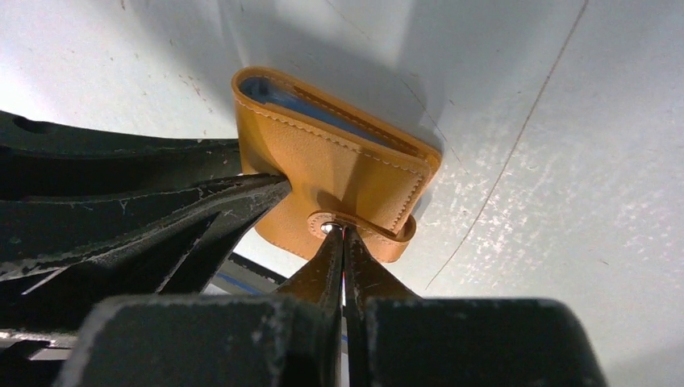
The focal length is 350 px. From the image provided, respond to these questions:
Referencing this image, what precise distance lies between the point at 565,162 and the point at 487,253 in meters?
0.06

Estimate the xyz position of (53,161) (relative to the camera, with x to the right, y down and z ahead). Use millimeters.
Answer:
(-81, -9, 96)

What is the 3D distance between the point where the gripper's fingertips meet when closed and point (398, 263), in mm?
54

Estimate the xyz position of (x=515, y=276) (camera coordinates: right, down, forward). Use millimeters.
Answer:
(75, 35, 151)

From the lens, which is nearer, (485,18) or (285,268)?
(485,18)

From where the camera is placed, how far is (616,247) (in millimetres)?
114

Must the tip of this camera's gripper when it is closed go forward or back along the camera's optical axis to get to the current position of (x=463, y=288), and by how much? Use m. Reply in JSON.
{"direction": "forward", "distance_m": 0.030}

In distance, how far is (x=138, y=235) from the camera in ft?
0.31

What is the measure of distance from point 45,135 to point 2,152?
1.3 centimetres

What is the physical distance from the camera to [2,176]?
0.09m

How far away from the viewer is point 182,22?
12.5cm

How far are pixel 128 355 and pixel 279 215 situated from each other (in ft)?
0.45

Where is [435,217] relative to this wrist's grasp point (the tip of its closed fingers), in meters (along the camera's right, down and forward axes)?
(0.039, -0.008, -0.005)

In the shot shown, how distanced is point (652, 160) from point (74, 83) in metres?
0.27

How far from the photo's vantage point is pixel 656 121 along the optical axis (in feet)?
0.27

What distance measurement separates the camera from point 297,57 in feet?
0.38

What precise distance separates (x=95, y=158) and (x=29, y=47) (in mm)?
151

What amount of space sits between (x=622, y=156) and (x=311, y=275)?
88 mm

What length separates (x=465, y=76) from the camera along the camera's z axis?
94 mm

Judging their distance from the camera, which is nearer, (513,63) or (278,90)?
(513,63)

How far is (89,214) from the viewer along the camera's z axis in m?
0.09

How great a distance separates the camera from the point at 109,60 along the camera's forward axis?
16.5cm

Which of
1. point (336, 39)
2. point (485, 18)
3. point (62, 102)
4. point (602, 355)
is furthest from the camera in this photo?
point (62, 102)

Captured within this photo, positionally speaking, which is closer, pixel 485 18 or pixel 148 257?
pixel 485 18

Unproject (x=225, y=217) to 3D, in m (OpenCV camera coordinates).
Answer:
(-0.045, 0.008, 0.131)

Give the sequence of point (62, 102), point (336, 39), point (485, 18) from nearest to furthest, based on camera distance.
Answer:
1. point (485, 18)
2. point (336, 39)
3. point (62, 102)

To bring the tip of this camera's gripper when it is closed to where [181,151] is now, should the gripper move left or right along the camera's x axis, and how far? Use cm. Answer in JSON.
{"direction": "left", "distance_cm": 5.9}
